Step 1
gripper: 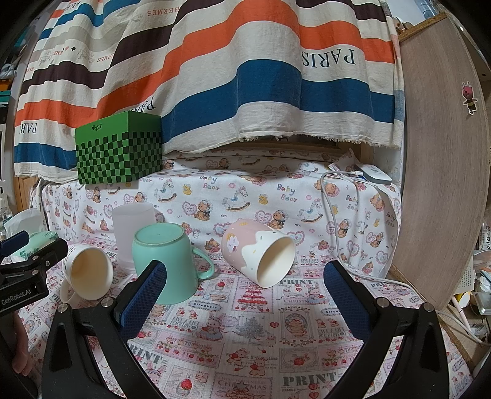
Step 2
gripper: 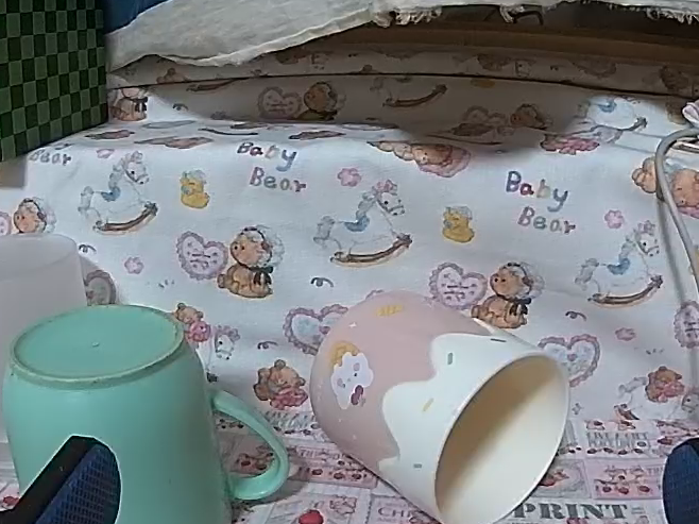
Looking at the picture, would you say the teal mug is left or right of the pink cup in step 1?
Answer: left
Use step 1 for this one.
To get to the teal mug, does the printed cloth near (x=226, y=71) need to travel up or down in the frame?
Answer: down
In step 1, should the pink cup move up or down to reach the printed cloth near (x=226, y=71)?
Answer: up
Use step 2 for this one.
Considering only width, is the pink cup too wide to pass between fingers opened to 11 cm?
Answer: Nope
